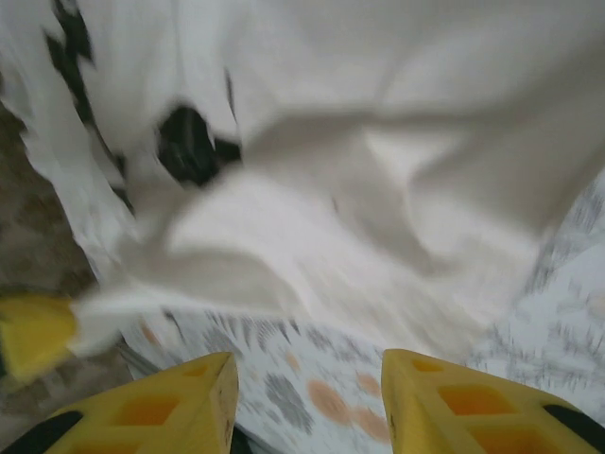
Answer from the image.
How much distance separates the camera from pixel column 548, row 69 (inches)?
roughly 4.4 inches
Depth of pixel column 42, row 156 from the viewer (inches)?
roughly 21.0 inches
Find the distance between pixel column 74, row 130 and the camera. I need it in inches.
roughly 16.0 inches
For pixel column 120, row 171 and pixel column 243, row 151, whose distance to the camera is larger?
pixel column 120, row 171
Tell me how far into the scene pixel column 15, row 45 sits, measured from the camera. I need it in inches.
roughly 16.6 inches
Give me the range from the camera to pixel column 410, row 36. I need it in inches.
roughly 5.3 inches
